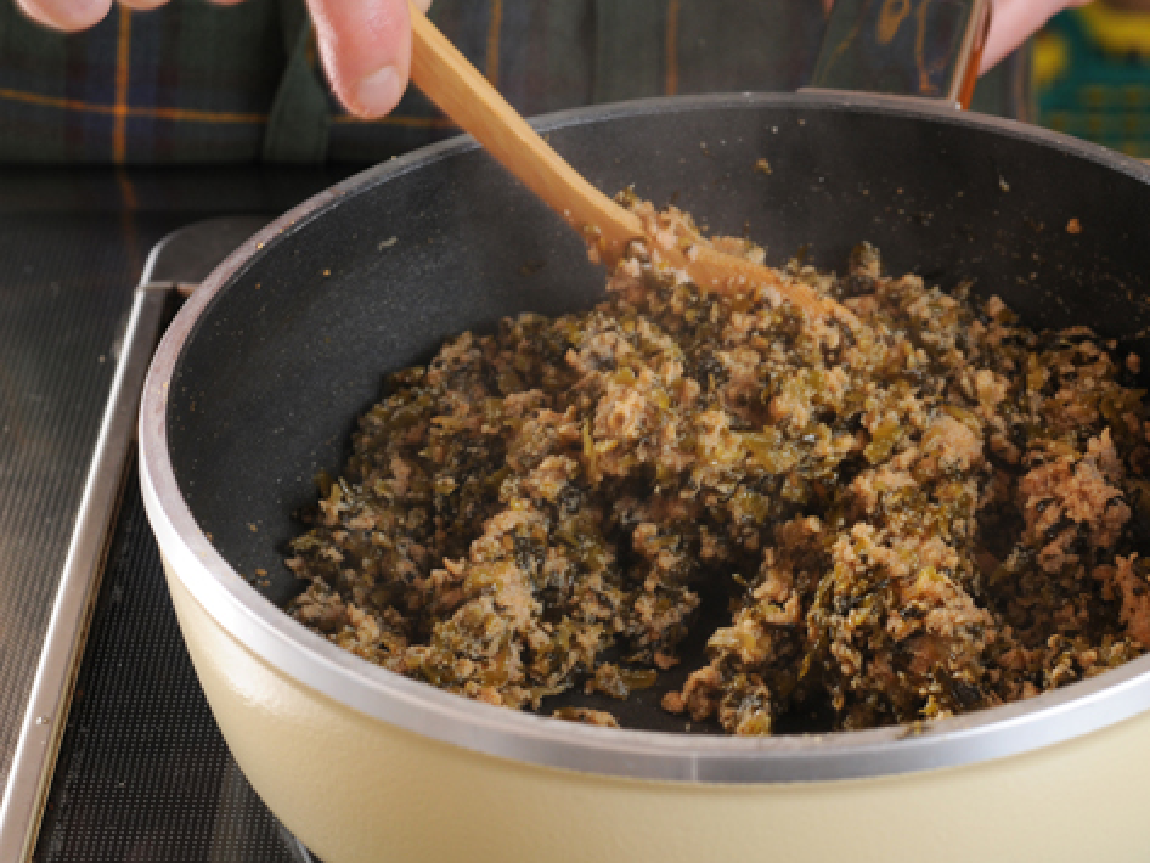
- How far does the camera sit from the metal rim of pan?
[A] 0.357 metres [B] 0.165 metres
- A
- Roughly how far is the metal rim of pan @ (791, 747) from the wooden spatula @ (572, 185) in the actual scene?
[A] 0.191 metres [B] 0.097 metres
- A
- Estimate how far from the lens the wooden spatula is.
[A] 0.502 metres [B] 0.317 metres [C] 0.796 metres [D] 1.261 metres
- A
